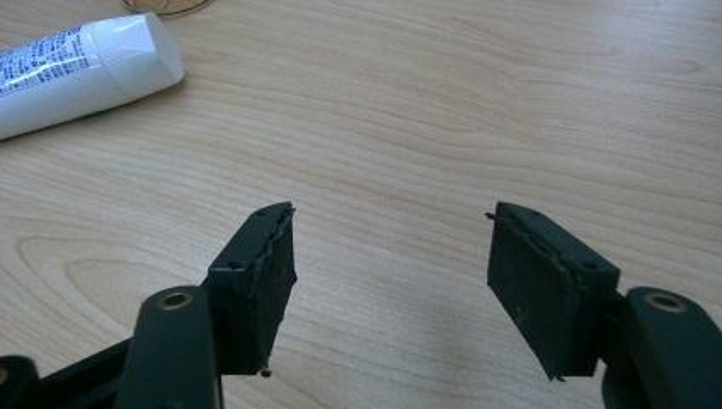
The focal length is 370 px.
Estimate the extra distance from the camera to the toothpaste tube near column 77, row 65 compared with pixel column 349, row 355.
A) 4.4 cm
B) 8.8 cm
A

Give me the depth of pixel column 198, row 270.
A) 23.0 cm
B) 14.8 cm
B

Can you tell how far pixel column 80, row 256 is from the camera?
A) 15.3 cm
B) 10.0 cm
A

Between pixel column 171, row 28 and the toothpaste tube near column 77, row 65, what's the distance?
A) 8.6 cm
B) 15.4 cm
A

